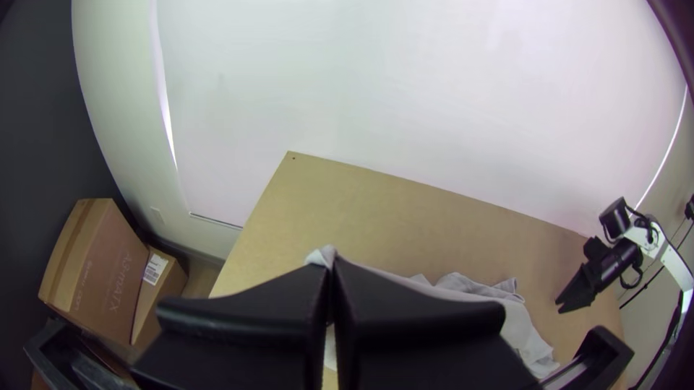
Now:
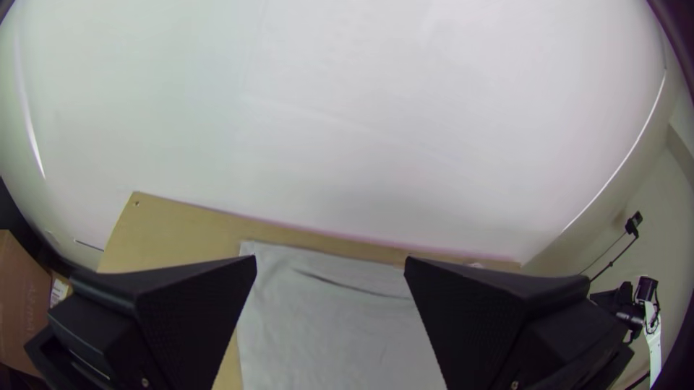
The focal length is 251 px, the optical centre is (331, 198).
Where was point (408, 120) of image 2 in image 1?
[505, 93]
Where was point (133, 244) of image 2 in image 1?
[295, 185]
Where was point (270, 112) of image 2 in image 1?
[417, 85]
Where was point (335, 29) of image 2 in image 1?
[456, 32]
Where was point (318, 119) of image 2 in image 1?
[449, 92]
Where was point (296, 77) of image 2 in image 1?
[435, 62]
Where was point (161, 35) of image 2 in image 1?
[336, 26]
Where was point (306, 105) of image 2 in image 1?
[442, 82]
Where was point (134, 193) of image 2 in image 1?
[288, 152]
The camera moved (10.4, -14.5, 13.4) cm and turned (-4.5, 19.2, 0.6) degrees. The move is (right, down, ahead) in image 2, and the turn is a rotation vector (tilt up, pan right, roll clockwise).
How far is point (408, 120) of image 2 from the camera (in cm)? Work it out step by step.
Same point in image 1: (505, 93)
Lens distortion: too large to triangulate
Depth ≈ 35.2 cm
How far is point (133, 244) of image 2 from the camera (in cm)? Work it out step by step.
Same point in image 1: (295, 185)
Lens distortion: too large to triangulate
Depth ≈ 33.2 cm
